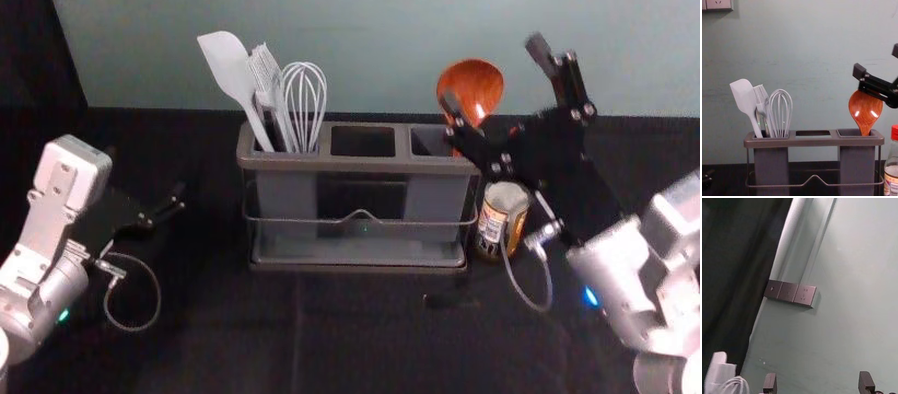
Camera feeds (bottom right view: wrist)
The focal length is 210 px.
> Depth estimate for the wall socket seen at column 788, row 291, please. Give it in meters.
0.912 meters
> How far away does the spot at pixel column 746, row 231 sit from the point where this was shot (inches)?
36.0 inches
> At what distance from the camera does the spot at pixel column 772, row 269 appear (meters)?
1.010 meters
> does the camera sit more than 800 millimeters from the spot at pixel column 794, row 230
yes
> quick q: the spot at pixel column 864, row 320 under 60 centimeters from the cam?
no
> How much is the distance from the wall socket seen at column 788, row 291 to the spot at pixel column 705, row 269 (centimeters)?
34.9 centimeters
